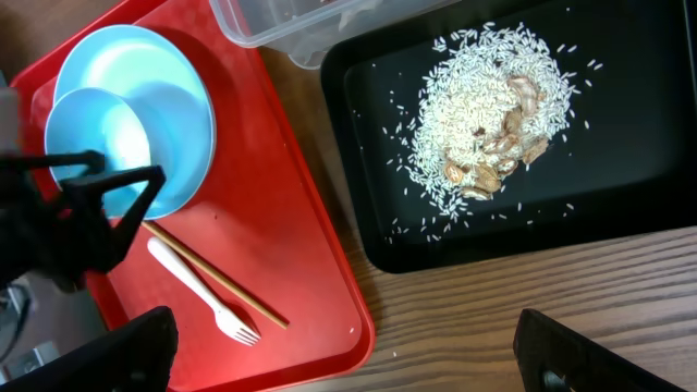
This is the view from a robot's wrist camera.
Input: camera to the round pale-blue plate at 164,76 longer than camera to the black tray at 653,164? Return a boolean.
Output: true
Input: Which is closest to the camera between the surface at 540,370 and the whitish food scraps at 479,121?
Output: the surface at 540,370
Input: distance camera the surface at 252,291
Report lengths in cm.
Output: roughly 36.3 cm
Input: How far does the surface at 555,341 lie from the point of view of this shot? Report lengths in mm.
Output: roughly 77 mm
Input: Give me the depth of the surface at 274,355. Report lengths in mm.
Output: roughly 371 mm
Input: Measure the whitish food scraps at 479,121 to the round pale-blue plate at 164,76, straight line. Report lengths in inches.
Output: roughly 11.4 in
